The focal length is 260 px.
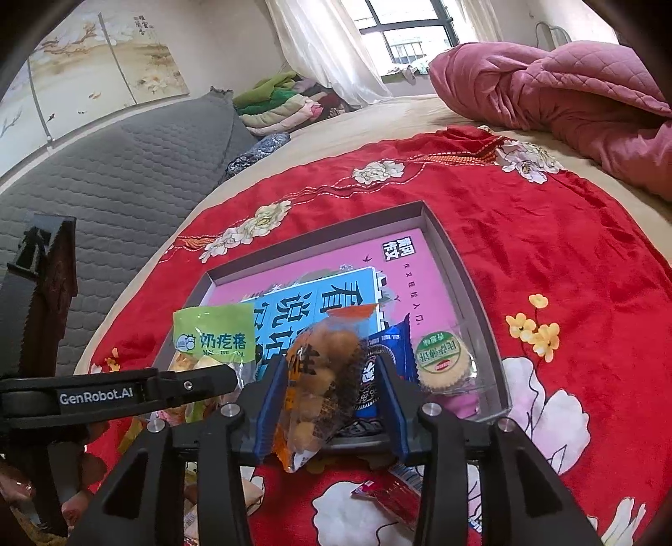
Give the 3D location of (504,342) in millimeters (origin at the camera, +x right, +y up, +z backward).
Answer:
(114, -32, -142)

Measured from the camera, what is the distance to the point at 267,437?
0.232 feet

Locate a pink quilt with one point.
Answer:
(558,92)

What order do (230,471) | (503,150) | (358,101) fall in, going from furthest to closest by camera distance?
(358,101), (503,150), (230,471)

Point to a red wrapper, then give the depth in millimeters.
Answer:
(390, 495), 93 millimeters

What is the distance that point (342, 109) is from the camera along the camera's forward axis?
193.9 centimetres

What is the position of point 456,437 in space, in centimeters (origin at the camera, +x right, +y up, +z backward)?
(3.6, -4.2, -6.1)

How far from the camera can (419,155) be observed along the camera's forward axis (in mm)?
402

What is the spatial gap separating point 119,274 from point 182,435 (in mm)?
785

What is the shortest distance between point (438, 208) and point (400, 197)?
2.65 inches

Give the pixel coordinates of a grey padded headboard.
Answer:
[117,177]

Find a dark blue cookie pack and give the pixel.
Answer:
[392,348]

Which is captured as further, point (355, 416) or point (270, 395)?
point (355, 416)

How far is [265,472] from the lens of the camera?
139 mm

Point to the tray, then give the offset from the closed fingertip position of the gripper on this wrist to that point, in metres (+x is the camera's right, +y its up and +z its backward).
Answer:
(463, 276), offset (0.091, 0.049, -0.036)

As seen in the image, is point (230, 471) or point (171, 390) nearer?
point (230, 471)

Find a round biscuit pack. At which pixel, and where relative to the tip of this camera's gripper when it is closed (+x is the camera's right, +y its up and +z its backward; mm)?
(441, 360), offset (58, 0, 0)

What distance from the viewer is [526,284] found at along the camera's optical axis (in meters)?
0.162

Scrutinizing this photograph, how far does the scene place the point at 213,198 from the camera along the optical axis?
2.711ft

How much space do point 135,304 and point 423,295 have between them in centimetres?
53.4

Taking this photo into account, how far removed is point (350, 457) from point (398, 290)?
0.454ft

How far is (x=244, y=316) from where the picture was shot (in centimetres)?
17.8

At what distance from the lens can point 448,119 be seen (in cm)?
61.8
